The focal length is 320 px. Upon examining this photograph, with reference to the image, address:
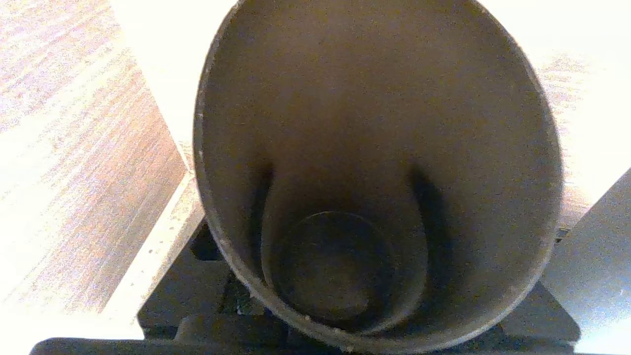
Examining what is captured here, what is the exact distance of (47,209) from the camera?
0.401ft

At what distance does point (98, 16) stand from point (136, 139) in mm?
58

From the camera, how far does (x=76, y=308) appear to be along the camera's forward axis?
0.14m

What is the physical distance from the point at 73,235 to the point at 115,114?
57mm

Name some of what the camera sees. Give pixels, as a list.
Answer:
- dark cup (374, 148)

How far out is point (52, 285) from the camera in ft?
0.42

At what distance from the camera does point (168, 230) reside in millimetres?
193

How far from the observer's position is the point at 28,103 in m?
0.11

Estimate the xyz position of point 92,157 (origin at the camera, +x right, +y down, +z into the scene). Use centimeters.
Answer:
(-9.9, -1.2, 13.9)

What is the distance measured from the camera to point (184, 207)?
0.673 ft

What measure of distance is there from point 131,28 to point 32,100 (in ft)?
0.19

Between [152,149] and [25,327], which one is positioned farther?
[152,149]

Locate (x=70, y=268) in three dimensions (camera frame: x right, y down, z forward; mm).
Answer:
(-107, 36, 137)

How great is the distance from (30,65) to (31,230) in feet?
0.20

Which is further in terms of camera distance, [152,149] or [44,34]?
[152,149]

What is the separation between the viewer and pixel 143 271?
0.577ft

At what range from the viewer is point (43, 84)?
114mm

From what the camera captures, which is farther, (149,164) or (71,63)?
(149,164)
